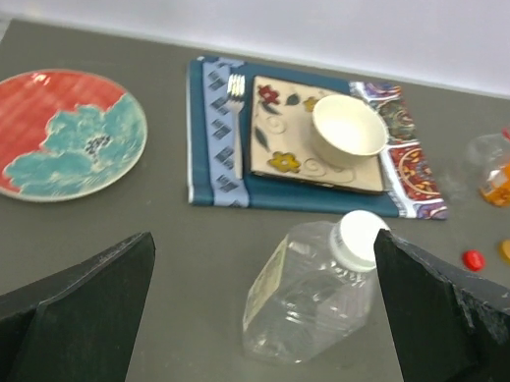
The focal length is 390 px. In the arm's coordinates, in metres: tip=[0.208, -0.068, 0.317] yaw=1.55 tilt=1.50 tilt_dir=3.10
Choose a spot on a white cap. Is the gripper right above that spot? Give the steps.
White cap: at (352, 237)
Spot straight below the gripper: (190, 381)
Gap right in the picture ≈ 0.080 m
Gap up in the picture ≈ 0.054 m
Picture right, in the arm's axes = (cos(yaw), sin(yaw)) = (cos(1.55), sin(1.55)) = (0.021, 1.000)
Picture up, in the arm's axes = (-sin(yaw), cos(yaw)) = (-1.000, 0.021)
Move = gap right * picture right + gap up * picture up = 0.080 * (0.021, 1.000) + 0.054 * (-1.000, 0.021) = (-0.052, 0.081) m
Target = tip + move = (0.208, -0.068) + (-0.052, 0.081) = (0.156, 0.013) m
Length of the move = sqrt((-0.052)^2 + 0.081^2) = 0.096 m
Lined up (within 0.02 m)? 0.096 >= 0.02, so no
